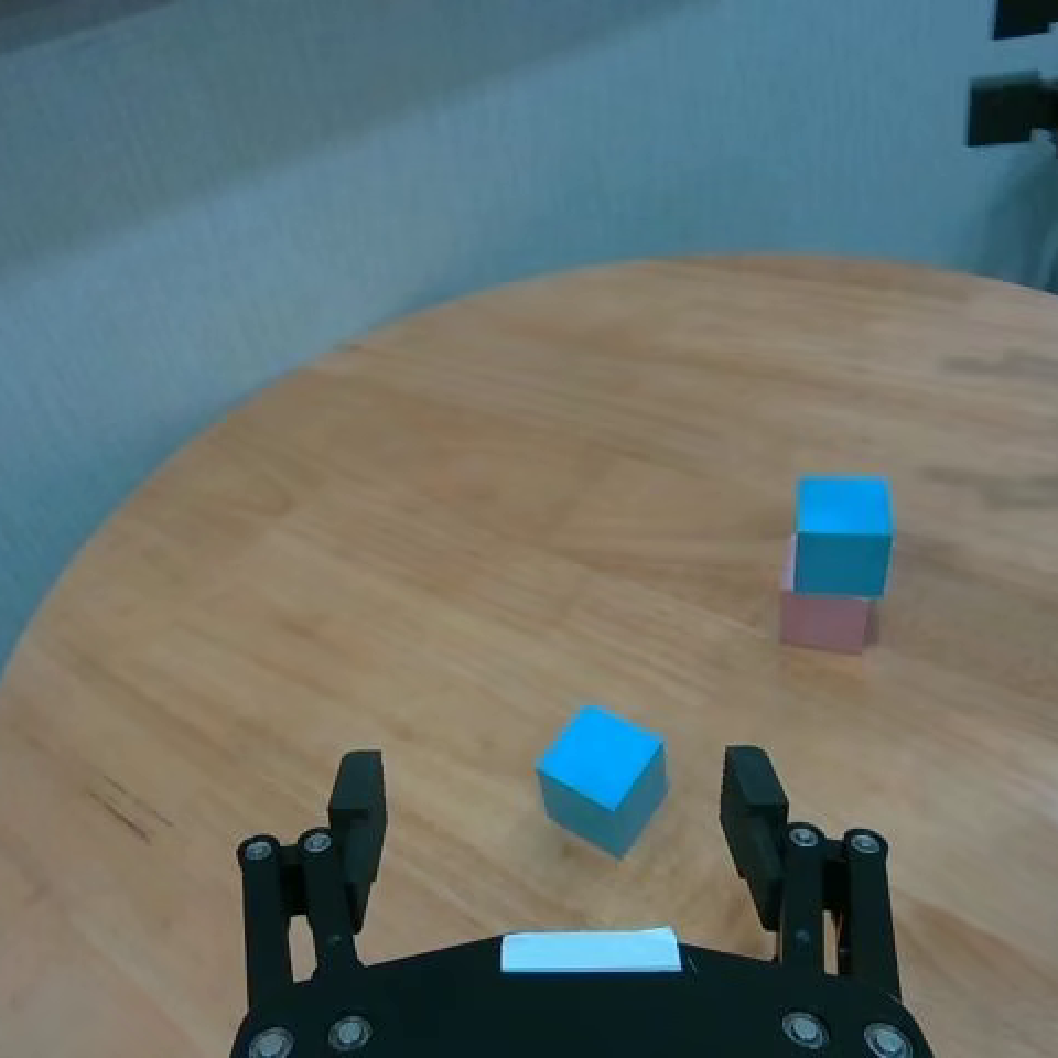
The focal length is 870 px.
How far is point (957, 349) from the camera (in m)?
0.447
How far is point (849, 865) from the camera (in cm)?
13.9
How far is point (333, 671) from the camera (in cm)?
36.0
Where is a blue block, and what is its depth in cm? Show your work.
Position in the image: (605, 770)
Endpoints: (551, 746), (655, 807)
Apparent size = √((655 − 551)² + (807 − 746)²) = 121 px
Physical size ≈ 4.0 cm
Distance = focal length × physical size ÷ apparent size = 870 × 4.0 ÷ 121 = 28.8 cm
